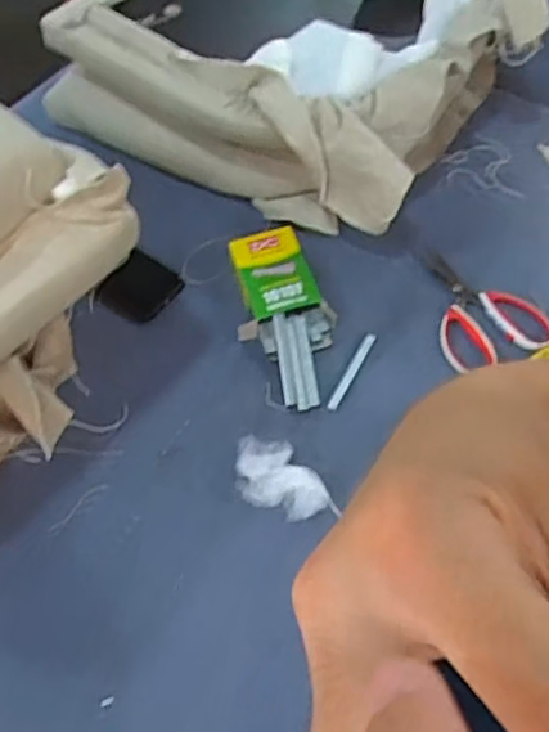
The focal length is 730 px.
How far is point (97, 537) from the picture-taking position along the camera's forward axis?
0.694 meters

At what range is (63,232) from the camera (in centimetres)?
54.8

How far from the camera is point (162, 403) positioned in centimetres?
77.5

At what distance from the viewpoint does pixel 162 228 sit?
869mm

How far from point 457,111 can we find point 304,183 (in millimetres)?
291

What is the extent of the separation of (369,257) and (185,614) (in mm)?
444

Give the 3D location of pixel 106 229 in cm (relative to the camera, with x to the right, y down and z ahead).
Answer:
(-13.0, -10.5, 56.2)

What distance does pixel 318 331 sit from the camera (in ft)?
2.598

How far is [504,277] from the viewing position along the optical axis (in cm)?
89.6

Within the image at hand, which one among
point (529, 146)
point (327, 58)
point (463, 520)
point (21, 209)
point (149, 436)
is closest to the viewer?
point (463, 520)

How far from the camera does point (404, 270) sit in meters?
0.856

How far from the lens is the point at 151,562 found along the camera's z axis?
686mm

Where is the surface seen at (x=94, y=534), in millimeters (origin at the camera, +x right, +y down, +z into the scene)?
(-172, 160, 694)

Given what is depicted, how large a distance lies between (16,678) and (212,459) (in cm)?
26.2

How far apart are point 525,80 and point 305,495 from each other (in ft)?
2.196

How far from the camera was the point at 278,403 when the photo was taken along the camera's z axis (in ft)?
2.504

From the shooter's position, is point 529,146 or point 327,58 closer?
point 327,58

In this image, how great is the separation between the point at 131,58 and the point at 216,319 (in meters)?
0.329

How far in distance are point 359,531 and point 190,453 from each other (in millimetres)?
603

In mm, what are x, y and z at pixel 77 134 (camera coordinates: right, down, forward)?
(-266, -312, 987)

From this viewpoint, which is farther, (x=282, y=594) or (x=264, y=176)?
(x=264, y=176)

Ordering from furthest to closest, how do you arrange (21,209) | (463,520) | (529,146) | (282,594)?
(529,146) > (282,594) > (21,209) > (463,520)

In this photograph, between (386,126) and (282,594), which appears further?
(386,126)
